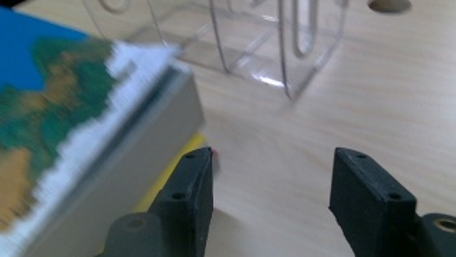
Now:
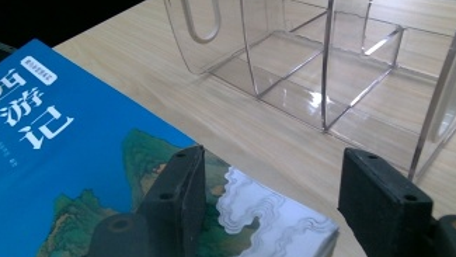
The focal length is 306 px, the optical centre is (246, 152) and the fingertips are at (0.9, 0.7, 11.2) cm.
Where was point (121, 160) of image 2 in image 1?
[30, 59]
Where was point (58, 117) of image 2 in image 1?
out of view
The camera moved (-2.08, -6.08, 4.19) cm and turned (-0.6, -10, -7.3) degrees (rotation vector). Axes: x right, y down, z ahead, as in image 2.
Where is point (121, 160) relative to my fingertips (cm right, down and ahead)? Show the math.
Same point in image 1: (30, 59)
Lens distortion: small
Without the rotation = (30, 59) rotated by (0.6, 10, 7.3) degrees = (113, 43)
Shift in y = 43 - 160 = -117 px
Pixels from centre = 43 - 152 = -109 px
Depth = (focal length * move down - pixels from centre * move ahead) / shift = (306 * (-6.08) - (-109) * 4.19) / (-117) = (-1860.48 - (-456.71)) / (-117) = -1403.77 / (-117) = 12.0 cm
Right of the camera = (x - centre x) * depth / focal length = (121 - 246) * 12.0 / 306 = -4.9 cm
Down from the camera = (y - centre y) * depth / focal length = (160 - 152) * 12.0 / 306 = 0.3 cm
From the fingertips = (right, down, depth) - fingertips = (-4.9, 0.3, 12.0) - (0.9, 0.7, 11.2) = (-5.8, -0.4, 0.8) cm
Would the fingertips close on that exact spot? no
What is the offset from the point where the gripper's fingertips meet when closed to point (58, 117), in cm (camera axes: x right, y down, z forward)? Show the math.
Same point in image 1: out of view, so can't triangulate
Depth: about 16.4 cm
Right of the camera = (x - centre x) * depth / focal length = (58 - 246) * 16.4 / 306 = -10.1 cm
Down from the camera = (y - centre y) * depth / focal length = (117 - 152) * 16.4 / 306 = -1.9 cm
From the fingertips = (right, down, depth) - fingertips = (-10.1, -1.9, 16.4) - (0.9, 0.7, 11.2) = (-11.0, -2.6, 5.2) cm
Would the fingertips close on that exact spot? no
